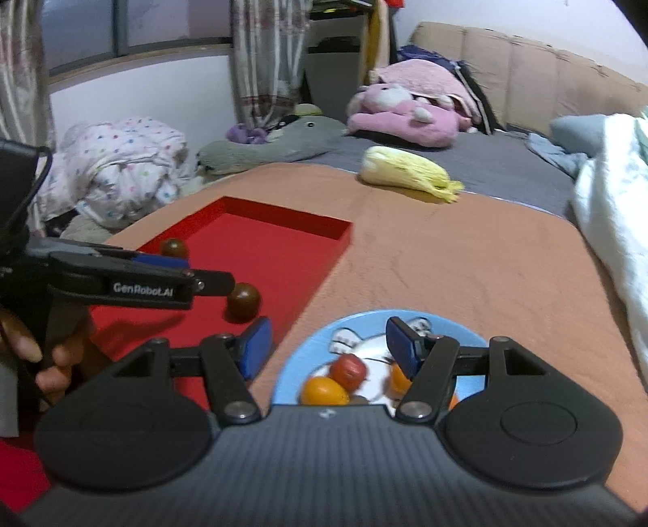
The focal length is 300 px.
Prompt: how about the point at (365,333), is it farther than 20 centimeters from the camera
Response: Yes.

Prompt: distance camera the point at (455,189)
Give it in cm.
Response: 55.6

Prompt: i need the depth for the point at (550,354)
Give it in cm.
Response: 24.7

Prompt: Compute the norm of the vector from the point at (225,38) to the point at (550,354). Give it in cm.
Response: 191.2

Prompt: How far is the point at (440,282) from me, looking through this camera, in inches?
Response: 13.9

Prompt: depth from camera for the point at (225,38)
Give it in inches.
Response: 52.9

